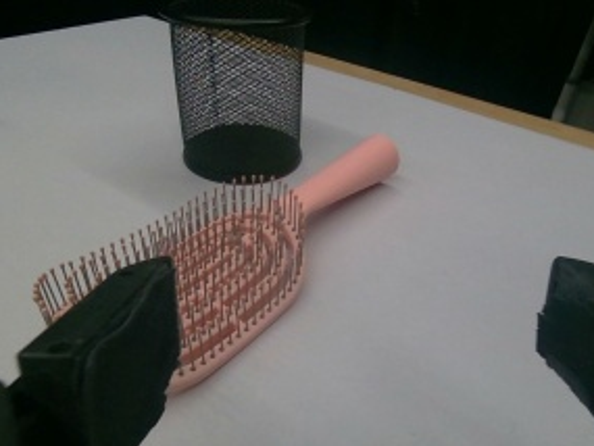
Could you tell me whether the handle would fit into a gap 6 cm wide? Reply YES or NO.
YES
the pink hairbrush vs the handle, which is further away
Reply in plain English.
the handle
